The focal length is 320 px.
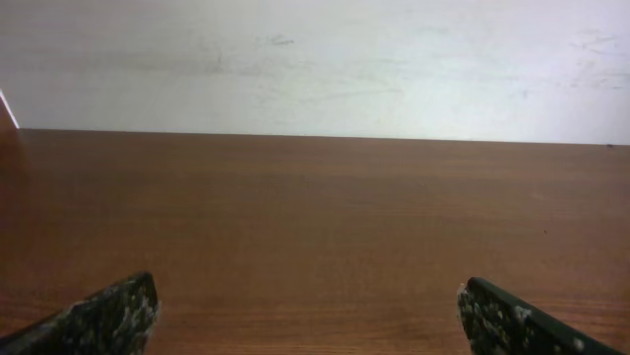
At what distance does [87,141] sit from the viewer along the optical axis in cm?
57.5

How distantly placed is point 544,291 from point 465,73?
0.402 meters

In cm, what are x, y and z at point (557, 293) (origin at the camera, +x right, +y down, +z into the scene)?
(24.1, 11.4, 31.5)

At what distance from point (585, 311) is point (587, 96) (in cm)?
48.7

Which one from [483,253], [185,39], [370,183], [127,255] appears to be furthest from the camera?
[185,39]

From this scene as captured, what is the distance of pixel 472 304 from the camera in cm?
9.2

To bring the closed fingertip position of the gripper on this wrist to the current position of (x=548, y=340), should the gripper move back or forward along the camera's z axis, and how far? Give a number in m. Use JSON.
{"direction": "back", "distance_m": 0.032}

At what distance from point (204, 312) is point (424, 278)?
215mm

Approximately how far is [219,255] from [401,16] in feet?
1.539

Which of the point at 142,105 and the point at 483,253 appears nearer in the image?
the point at 483,253

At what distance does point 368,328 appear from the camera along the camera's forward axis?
275 mm

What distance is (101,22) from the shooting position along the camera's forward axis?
526mm

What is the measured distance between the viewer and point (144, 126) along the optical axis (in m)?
0.617

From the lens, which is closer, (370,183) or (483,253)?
(483,253)

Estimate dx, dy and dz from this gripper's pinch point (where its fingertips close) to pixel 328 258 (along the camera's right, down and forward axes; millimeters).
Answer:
(14, 53, 250)

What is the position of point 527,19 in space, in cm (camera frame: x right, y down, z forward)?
(35.7, -26.8, 53.4)

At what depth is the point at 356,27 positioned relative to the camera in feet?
1.762

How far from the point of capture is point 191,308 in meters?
0.286

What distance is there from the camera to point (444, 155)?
581 millimetres

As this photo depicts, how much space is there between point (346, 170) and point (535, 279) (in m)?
0.287

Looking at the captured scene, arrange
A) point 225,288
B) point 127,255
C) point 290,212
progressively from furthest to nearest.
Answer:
point 290,212 > point 127,255 > point 225,288

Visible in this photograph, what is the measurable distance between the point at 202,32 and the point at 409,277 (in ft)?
1.633

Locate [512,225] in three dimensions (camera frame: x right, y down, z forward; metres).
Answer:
(0.252, 0.060, 0.407)

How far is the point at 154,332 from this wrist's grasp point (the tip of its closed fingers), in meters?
0.235

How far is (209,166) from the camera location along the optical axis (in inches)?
20.19

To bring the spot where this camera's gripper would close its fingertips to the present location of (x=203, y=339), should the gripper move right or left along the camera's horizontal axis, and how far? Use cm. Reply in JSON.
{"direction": "left", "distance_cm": 9.1}

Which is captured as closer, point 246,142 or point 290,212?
point 290,212
